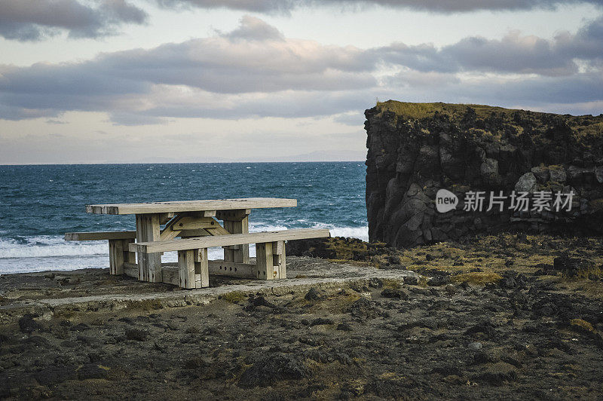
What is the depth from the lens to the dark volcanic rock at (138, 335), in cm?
599.6
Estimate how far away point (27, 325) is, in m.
6.312
